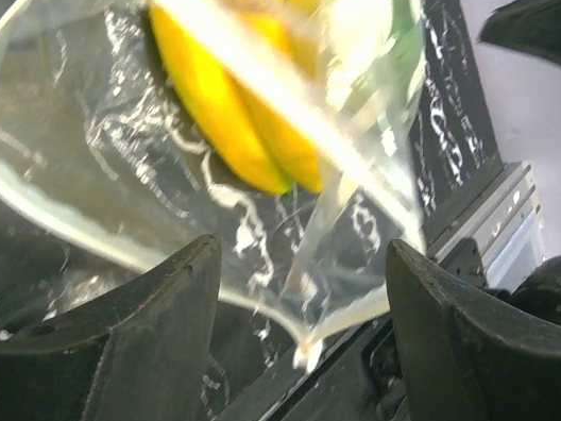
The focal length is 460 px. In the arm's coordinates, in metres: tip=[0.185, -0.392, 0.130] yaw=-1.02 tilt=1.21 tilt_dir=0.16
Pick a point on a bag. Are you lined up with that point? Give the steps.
Bag: at (92, 155)
Spot straight below the gripper: (141, 256)
Error right in the image ≈ -0.027 m
Error up in the image ≈ 0.045 m
Image right, in the arm's axes = (cos(yaw), sin(yaw)) = (cos(-1.02), sin(-1.02)) = (0.523, -0.852)
Image up, in the arm's axes = (-sin(yaw), cos(yaw)) = (0.852, 0.523)
Move = error right × image right + error up × image up = -0.027 × (0.523, -0.852) + 0.045 × (0.852, 0.523) = (0.024, 0.047) m
Goal = tip + move = (0.185, -0.392) + (0.024, 0.047) = (0.209, -0.345) m
Length of the move = √(0.024² + 0.047²) = 0.053 m
Lined up (within 0.02 m)? 0.053 ≥ 0.02, so no
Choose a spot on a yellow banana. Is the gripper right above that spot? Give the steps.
Yellow banana: at (205, 86)
Spot straight below the gripper: (141, 256)
Error right in the image ≈ 0.014 m
Error up in the image ≈ 0.083 m
Image right, in the arm's axes = (cos(yaw), sin(yaw)) = (cos(-1.02), sin(-1.02)) = (0.523, -0.852)
Image up, in the arm's axes = (-sin(yaw), cos(yaw)) = (0.852, 0.523)
Move = error right × image right + error up × image up = 0.014 × (0.523, -0.852) + 0.083 × (0.852, 0.523) = (0.078, 0.031) m
Goal = tip + move = (0.185, -0.392) + (0.078, 0.031) = (0.263, -0.361) m
Length of the move = √(0.078² + 0.031²) = 0.084 m
Lined up (within 0.02 m)? 0.084 ≥ 0.02, so no
